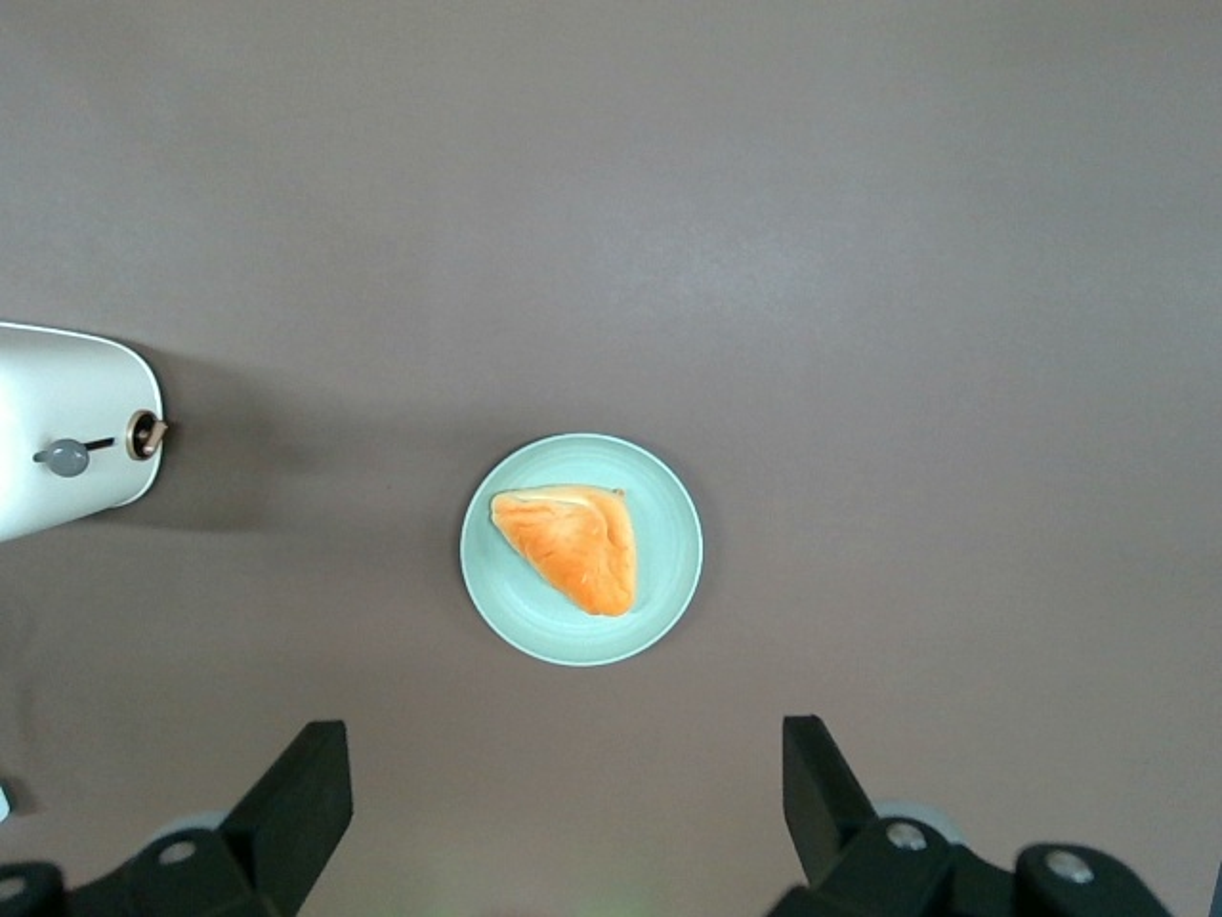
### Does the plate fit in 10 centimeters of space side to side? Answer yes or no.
no

